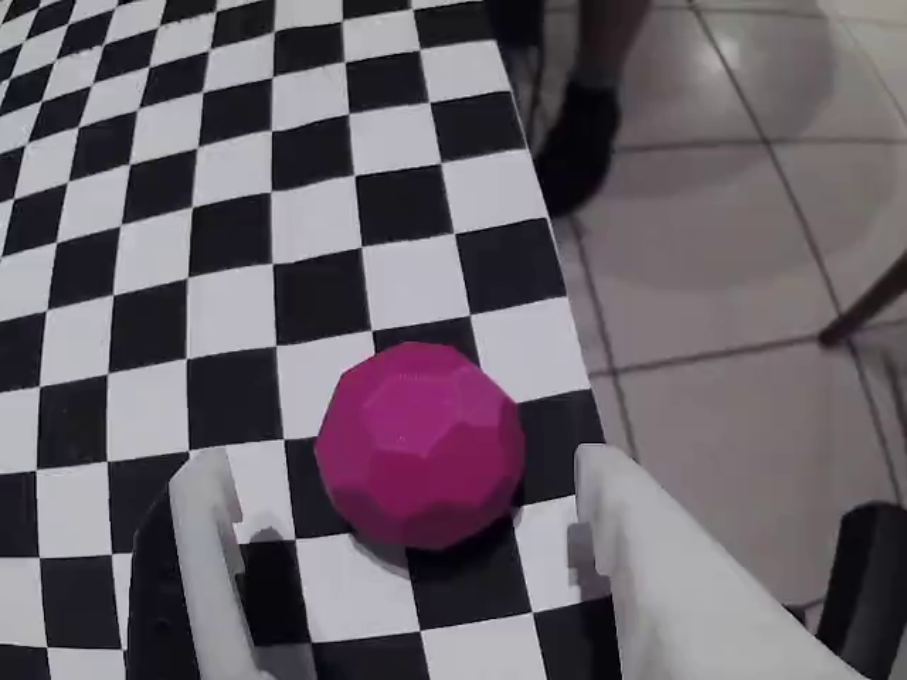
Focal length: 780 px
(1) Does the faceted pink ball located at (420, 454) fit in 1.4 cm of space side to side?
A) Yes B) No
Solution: B)
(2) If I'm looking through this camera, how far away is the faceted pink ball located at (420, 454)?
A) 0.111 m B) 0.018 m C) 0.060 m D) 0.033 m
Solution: A)
